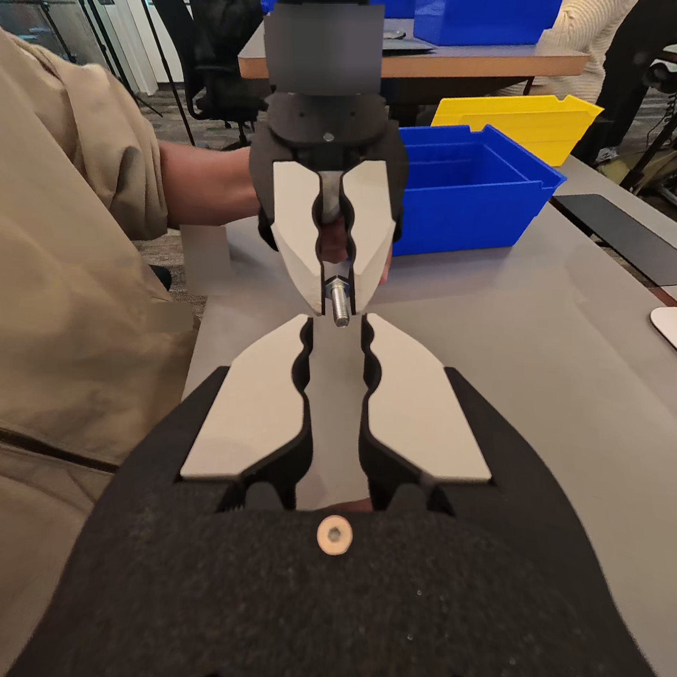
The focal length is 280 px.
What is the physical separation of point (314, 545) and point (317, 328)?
290mm

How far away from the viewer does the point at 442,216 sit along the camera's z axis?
37.0 cm

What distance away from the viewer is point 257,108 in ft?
5.847

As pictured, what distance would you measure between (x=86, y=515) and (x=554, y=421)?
401mm

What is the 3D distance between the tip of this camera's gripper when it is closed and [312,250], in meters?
0.040

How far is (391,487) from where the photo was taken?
73 millimetres

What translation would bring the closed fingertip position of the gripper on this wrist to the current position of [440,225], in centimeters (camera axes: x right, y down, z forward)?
(13.8, -14.2, 23.8)

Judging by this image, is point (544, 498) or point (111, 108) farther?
point (111, 108)

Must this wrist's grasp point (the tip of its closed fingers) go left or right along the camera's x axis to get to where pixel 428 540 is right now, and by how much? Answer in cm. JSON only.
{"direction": "right", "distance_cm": 1.6}

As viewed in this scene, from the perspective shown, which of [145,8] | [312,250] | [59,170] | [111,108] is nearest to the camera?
[312,250]

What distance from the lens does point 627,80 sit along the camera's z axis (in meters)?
1.015

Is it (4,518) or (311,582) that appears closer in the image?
(311,582)

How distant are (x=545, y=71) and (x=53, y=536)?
1054 mm

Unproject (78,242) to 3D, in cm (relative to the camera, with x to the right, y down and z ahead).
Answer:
(-23.1, -8.6, 25.2)

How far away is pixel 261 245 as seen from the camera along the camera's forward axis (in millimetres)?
432

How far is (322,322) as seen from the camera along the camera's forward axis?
339 mm

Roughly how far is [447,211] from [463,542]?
389 mm

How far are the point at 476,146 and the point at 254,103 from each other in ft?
6.030

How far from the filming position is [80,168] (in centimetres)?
29.1

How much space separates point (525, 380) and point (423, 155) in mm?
416

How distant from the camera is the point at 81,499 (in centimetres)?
22.1

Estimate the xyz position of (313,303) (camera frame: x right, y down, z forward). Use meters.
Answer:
(-0.013, -0.019, 0.152)

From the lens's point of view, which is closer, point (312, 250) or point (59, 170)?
point (312, 250)

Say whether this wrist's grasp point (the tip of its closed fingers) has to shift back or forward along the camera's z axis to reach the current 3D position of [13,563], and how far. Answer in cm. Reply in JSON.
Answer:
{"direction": "forward", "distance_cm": 3.1}

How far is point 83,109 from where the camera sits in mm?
270

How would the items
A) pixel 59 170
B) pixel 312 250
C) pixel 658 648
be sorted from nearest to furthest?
pixel 312 250, pixel 658 648, pixel 59 170

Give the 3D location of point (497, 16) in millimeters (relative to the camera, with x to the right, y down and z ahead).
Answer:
(366, -739, 653)
